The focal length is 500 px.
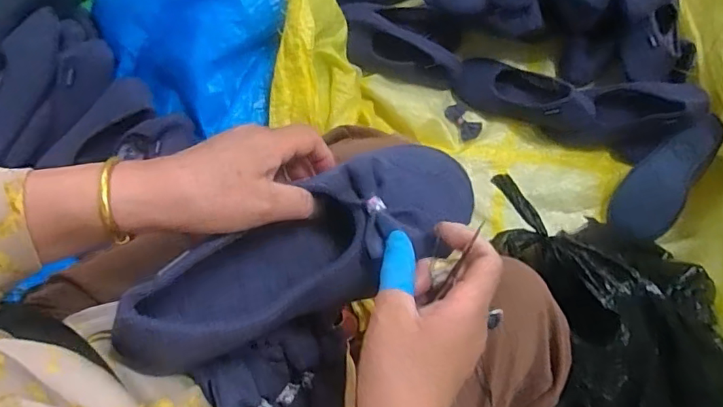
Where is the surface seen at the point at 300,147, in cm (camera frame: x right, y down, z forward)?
(-4.3, -4.0, 35.5)

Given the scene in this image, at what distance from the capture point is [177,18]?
2.505ft

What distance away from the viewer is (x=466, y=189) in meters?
0.36

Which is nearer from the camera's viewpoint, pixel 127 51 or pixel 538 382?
pixel 538 382

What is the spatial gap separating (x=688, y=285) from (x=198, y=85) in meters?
0.79

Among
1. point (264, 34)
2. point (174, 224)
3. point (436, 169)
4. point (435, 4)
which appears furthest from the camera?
point (435, 4)

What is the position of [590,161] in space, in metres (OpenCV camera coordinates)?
(0.402, -0.074, 0.864)

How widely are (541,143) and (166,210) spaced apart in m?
0.75

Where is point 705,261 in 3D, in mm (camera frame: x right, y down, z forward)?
(554, 94, 786)

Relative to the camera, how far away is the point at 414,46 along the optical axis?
879mm

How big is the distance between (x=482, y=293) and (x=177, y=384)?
20.6 centimetres

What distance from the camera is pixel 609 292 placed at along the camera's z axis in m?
0.55

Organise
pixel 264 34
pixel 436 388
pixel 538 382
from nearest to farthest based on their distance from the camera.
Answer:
pixel 436 388 < pixel 538 382 < pixel 264 34

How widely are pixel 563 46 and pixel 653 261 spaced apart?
41.1 centimetres

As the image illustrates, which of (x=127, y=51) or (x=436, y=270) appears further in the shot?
(x=127, y=51)

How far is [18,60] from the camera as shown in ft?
2.47

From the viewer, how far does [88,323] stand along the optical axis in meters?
0.38

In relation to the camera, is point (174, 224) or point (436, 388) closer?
point (436, 388)

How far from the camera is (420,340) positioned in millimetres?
277

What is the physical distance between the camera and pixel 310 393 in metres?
0.38

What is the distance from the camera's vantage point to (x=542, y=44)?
90.5 centimetres

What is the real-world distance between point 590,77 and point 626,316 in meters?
0.55

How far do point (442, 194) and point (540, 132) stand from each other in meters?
0.62
